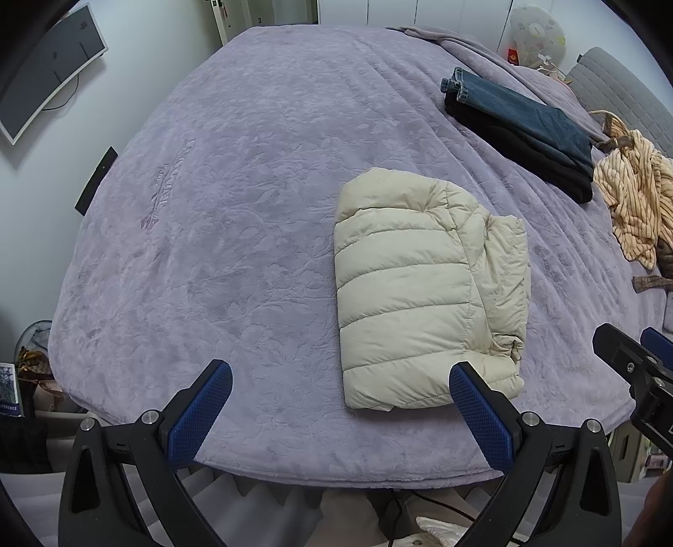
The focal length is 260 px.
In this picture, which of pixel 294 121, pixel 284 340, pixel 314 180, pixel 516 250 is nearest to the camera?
pixel 516 250

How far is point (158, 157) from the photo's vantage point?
44.7cm

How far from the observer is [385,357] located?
0.229 metres

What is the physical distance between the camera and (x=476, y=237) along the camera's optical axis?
0.262m

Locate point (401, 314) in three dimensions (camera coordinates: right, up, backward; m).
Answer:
(0.059, -0.026, -0.237)

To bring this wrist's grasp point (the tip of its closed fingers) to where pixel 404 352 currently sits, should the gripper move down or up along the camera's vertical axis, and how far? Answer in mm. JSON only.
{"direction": "down", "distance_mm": 25}

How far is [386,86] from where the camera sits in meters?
0.531

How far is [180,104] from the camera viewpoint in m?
0.541

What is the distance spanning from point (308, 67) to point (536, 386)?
969 millimetres

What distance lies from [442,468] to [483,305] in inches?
8.28

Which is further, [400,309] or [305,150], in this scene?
[305,150]

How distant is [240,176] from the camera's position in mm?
425

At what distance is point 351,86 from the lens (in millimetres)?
535

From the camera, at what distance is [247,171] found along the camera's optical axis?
0.429m

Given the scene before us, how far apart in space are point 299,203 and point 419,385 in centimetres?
30.9

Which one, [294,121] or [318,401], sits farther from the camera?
[294,121]

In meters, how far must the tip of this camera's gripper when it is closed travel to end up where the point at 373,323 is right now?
0.118

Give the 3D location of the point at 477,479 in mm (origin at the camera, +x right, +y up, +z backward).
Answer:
(195, -270, -248)

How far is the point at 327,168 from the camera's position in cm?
41.6

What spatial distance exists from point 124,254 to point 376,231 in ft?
1.428

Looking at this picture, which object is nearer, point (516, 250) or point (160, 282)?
point (516, 250)

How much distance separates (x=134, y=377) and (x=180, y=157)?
45.3cm

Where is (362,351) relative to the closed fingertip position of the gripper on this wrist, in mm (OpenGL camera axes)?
(23, -27, -111)

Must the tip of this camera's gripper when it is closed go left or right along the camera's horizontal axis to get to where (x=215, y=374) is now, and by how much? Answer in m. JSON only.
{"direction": "left", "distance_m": 0.051}

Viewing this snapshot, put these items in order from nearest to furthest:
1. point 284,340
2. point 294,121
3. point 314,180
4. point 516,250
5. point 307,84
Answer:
1. point 516,250
2. point 284,340
3. point 314,180
4. point 294,121
5. point 307,84

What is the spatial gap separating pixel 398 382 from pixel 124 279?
1.508 feet

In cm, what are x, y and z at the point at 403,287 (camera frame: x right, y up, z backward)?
(6.3, 0.0, -24.6)
